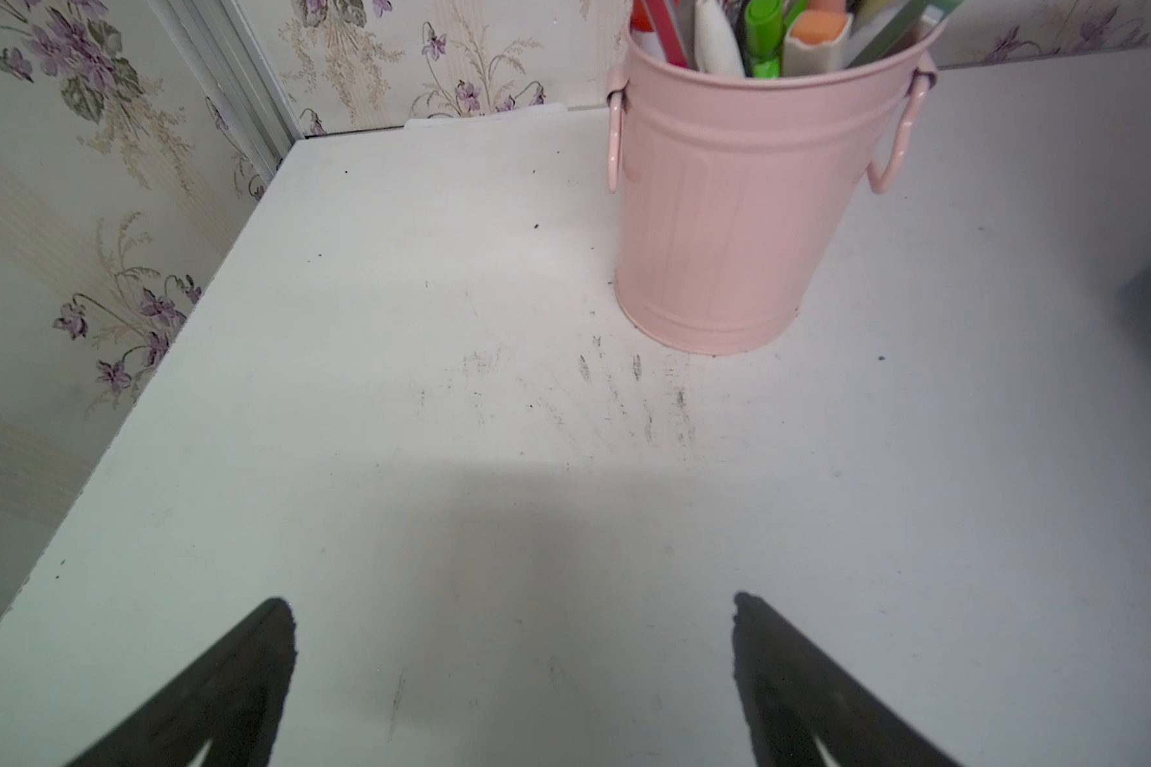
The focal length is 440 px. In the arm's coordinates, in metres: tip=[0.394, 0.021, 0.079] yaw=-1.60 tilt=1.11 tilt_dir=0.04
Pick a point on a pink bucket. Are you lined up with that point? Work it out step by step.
Pink bucket: pixel (746, 156)
Going straight down, the gripper lands at: (550, 657)
Offset right in the picture ≈ 0.076 m
Offset up in the picture ≈ 0.116 m
Picture right, in the arm's axes = (cos(yaw), sin(yaw)) = (cos(-1.60), sin(-1.60)) = (-0.029, -1.000)
Picture up, in the arm's axes = (-sin(yaw), cos(yaw)) = (1.000, -0.029)
Move = offset right × picture right + offset up × picture up = 0.076 × (-0.029, -1.000) + 0.116 × (1.000, -0.029) = (0.114, -0.079) m
Target = tip + move = (0.394, 0.021) + (0.114, -0.079) = (0.508, -0.058) m
Length of the move = √(0.114² + (-0.079)²) = 0.139 m
Lined up (within 0.02 m)? 0.139 ≥ 0.02, so no
